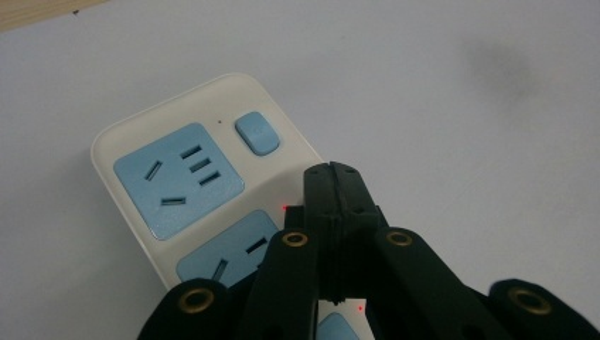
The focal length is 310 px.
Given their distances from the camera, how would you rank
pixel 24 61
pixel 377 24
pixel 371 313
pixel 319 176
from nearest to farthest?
pixel 371 313, pixel 319 176, pixel 24 61, pixel 377 24

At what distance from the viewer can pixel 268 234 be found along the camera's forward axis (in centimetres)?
10.5

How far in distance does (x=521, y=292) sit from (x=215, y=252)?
8.1 centimetres

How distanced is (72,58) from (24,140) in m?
0.05

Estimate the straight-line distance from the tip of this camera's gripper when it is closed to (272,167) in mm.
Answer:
22

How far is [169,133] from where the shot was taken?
0.371ft

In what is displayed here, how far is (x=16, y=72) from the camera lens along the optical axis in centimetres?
14.3

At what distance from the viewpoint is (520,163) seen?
0.582 feet

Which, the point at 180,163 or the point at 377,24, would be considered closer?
the point at 180,163

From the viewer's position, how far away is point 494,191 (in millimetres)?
166

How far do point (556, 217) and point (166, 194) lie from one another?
0.20 meters

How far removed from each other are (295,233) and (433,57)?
0.18 meters

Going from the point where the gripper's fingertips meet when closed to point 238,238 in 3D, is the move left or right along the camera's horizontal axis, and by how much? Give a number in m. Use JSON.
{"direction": "left", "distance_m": 0.030}

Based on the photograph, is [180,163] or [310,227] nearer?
[310,227]

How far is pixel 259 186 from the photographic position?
0.366 ft

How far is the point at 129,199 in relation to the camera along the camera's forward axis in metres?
0.10

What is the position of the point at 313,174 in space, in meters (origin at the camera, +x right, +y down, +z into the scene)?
(0.005, 0.002, 0.106)

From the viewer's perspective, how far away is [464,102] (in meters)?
0.19

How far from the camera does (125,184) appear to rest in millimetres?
103

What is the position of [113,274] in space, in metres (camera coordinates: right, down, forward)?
(-0.072, 0.040, 0.118)

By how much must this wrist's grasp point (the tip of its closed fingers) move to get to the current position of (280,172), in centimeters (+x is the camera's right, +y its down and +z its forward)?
(-1.7, -0.7, 0.2)

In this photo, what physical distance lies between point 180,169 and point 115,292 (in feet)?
0.18

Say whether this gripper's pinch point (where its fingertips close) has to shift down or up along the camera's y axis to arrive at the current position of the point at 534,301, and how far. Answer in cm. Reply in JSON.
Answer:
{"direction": "down", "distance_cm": 1.6}

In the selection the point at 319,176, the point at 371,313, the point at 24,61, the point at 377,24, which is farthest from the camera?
the point at 377,24

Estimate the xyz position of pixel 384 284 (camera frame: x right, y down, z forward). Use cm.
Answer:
(1.8, 2.5, 6.6)

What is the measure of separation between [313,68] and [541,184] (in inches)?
5.76

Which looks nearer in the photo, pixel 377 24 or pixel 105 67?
pixel 105 67
